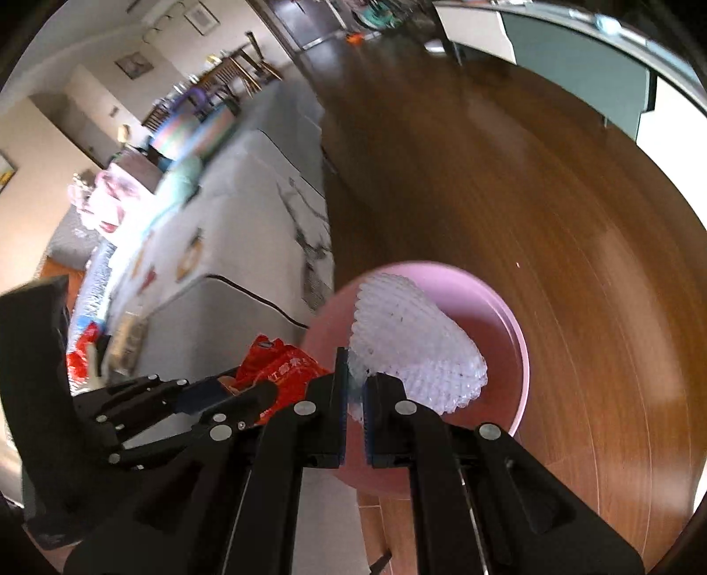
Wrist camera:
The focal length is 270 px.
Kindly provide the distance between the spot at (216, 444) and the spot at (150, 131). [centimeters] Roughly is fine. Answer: 369cm.
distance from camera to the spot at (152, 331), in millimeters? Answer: 239mm.
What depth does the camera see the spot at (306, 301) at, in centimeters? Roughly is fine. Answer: 36cm.
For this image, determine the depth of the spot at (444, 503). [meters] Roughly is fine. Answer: 0.04m.
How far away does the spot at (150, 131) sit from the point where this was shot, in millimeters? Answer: 2122mm.
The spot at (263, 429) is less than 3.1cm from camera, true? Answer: No.
